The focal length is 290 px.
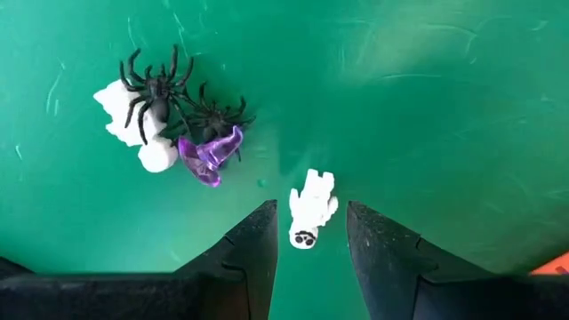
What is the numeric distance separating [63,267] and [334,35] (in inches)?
7.10

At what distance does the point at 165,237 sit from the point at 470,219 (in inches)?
5.60

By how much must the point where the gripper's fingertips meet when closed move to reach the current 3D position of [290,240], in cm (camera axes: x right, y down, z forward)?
(-0.9, 1.5, 1.5)

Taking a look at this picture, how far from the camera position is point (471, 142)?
0.110 m

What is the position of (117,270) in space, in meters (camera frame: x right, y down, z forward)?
(-0.091, 0.058, 0.154)

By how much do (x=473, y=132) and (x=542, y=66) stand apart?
0.094 feet

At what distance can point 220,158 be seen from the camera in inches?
4.40

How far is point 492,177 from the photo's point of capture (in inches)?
4.58

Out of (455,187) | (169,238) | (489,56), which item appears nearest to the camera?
(489,56)

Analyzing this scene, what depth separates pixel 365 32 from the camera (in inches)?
3.71

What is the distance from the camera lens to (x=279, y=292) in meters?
0.156

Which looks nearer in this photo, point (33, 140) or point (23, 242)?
point (33, 140)

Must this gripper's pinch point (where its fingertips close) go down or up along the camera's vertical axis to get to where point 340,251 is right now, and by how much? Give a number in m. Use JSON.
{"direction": "down", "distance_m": 0.024}

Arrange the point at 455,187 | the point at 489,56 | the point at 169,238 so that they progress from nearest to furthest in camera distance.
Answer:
1. the point at 489,56
2. the point at 455,187
3. the point at 169,238

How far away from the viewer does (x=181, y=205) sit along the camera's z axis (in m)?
0.131

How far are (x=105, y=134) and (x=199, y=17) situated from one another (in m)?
0.062

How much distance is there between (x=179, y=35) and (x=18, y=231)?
0.444ft

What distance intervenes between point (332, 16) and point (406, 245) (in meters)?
0.073

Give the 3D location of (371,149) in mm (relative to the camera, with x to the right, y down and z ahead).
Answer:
(33, -5, 114)

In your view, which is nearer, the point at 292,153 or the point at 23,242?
the point at 292,153

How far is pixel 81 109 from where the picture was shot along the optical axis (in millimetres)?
112

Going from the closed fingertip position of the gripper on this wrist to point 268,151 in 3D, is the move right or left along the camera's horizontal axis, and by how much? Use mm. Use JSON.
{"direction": "left", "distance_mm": 18}

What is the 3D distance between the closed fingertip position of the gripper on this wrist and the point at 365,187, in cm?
2.8

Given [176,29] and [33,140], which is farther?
[33,140]

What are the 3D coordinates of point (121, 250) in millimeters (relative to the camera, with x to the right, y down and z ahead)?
(-85, 45, 147)

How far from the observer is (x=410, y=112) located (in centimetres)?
10.6

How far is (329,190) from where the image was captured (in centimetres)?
11.8
